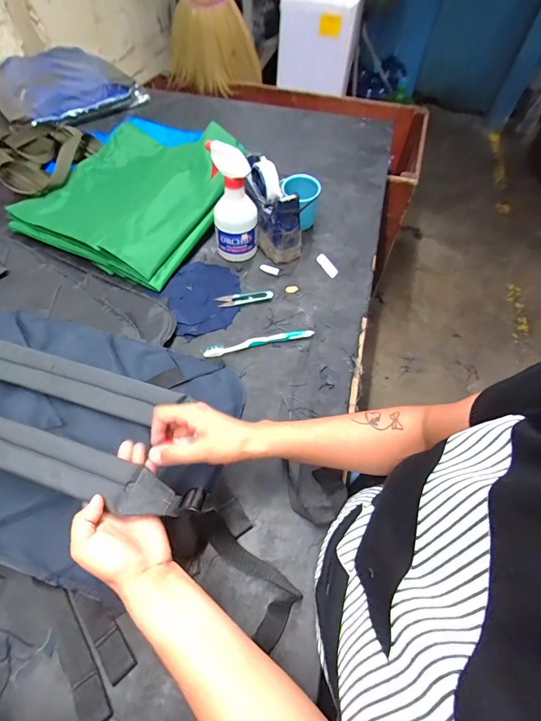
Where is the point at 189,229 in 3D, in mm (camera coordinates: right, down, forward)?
(-152, -242, 644)

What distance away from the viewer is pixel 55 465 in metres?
0.35

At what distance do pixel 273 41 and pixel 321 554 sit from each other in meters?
2.63

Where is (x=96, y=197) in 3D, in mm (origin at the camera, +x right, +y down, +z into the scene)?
(-366, -339, 718)

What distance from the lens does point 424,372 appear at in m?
1.55

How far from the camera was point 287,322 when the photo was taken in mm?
597

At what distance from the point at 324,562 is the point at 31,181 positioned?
0.91m

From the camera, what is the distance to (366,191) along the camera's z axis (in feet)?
2.75

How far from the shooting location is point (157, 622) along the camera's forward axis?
0.894 ft

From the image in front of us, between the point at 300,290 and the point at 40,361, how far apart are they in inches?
16.90

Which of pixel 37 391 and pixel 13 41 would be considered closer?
pixel 37 391

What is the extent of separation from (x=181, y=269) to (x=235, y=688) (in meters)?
0.60

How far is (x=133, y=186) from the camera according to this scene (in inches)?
28.44

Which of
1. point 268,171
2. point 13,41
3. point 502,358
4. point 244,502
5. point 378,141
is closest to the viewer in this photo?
point 244,502

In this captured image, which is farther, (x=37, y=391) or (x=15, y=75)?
(x=15, y=75)

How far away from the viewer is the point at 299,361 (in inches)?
21.43

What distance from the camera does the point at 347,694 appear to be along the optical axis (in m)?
0.21

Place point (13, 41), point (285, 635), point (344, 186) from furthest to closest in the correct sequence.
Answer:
point (13, 41), point (344, 186), point (285, 635)

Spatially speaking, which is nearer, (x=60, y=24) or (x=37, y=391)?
(x=37, y=391)

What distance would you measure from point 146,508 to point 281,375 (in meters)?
0.27

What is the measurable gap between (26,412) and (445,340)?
1657 mm

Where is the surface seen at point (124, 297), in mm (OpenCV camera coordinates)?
(-255, -108, 592)

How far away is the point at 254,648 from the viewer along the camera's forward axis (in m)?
0.29
